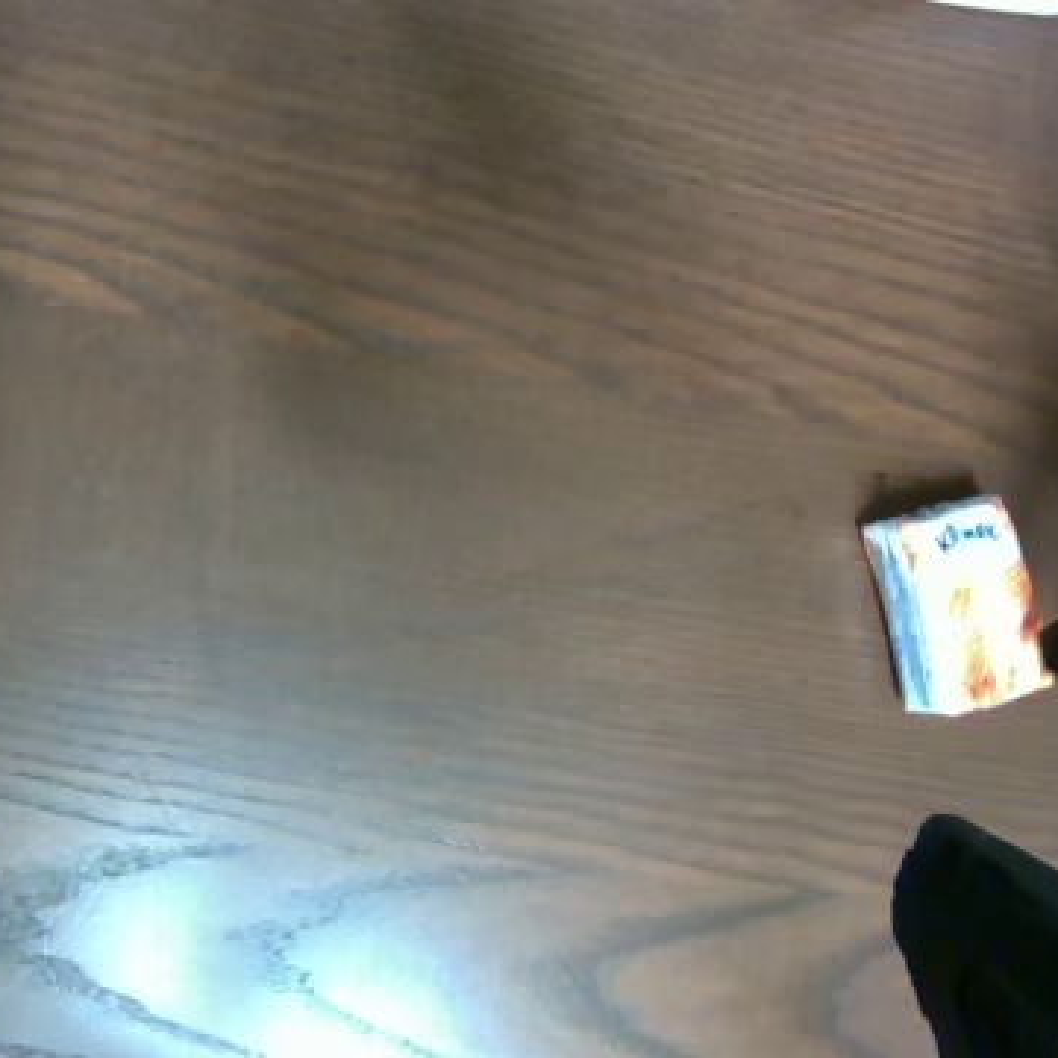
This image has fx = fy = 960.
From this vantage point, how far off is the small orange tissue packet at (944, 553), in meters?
0.345 meters
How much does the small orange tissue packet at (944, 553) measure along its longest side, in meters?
0.074 meters
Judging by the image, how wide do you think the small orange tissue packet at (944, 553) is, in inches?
2.0 inches
